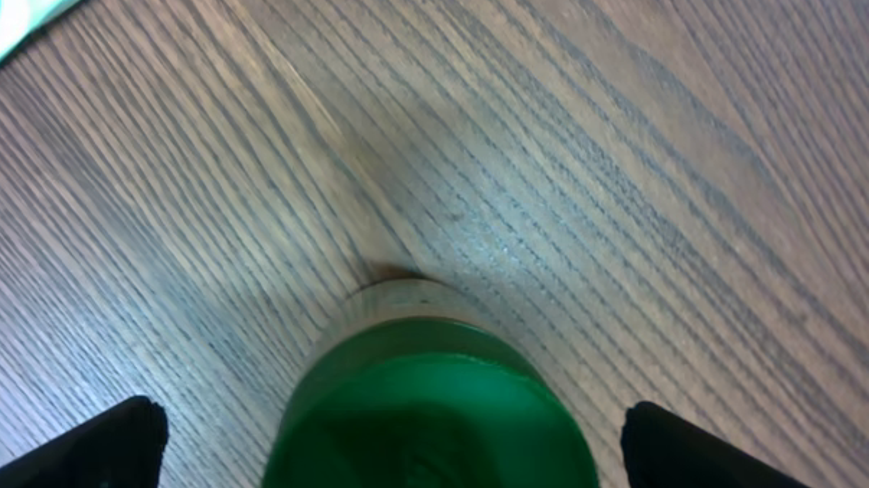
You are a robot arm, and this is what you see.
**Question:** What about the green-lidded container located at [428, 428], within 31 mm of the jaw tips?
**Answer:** Yes

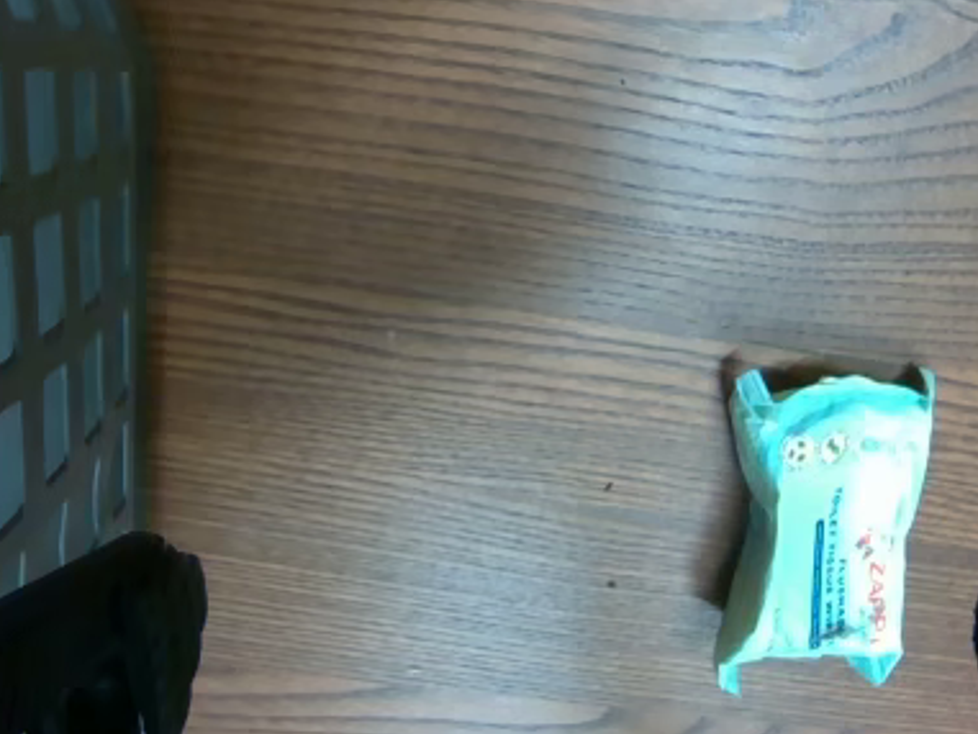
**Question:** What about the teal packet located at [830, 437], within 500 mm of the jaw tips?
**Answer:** Yes

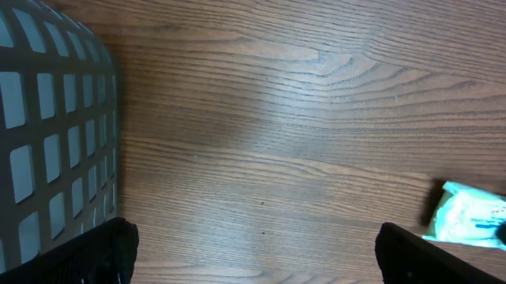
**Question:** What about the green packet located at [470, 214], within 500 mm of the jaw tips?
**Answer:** Yes

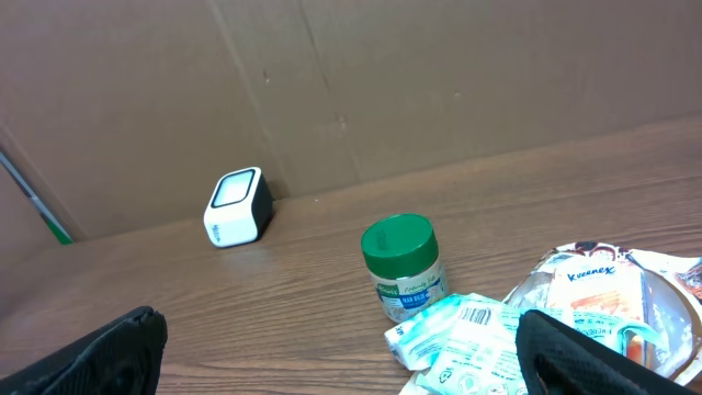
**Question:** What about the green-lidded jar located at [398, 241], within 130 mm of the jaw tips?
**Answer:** No

